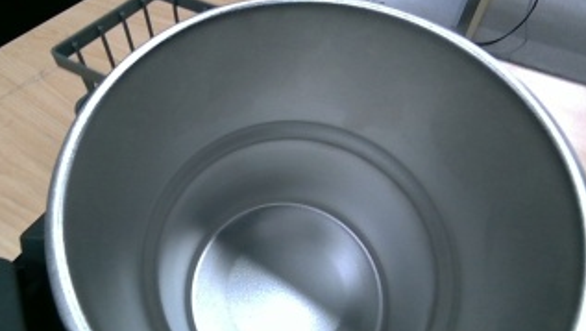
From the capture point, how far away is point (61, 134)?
1.023 feet

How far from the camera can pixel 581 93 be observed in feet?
1.209

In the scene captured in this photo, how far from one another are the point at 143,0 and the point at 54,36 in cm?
20.6

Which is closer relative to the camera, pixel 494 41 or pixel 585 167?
pixel 585 167

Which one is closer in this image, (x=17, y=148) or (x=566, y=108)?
(x=17, y=148)

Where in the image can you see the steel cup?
(320, 202)

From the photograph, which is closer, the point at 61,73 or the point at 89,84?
the point at 89,84

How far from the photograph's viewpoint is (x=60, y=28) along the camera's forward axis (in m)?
0.405

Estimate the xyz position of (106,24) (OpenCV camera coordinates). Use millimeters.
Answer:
(-117, -88, 238)

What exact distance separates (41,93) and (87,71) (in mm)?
177

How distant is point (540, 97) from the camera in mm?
364

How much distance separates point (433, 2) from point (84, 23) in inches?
61.83

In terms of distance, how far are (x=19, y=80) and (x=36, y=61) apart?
2.8 centimetres

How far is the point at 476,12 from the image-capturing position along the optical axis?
159.6 centimetres

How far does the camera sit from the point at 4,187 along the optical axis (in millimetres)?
278

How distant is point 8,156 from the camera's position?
297 mm

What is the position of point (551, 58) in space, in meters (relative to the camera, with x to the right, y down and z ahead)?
(0.893, -0.374, 1.460)

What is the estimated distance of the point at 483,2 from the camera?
1429 mm
